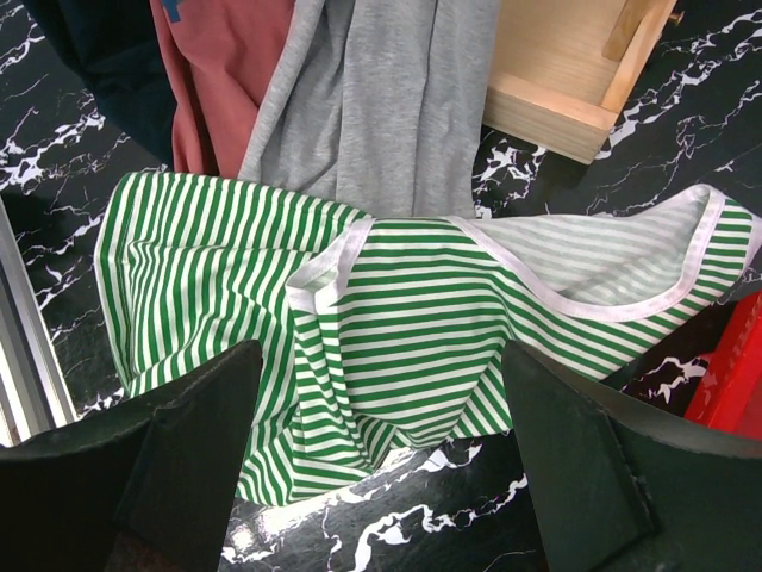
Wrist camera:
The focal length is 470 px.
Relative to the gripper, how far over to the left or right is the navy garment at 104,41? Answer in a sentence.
The side offset from the fingertips to the navy garment at 104,41 works out to 215 mm to the left.
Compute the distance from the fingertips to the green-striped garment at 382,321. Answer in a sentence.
Right now, the green-striped garment at 382,321 is 157 mm from the gripper tips.
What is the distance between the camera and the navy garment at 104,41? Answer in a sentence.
The camera is separated from the navy garment at 104,41 by 357 mm.
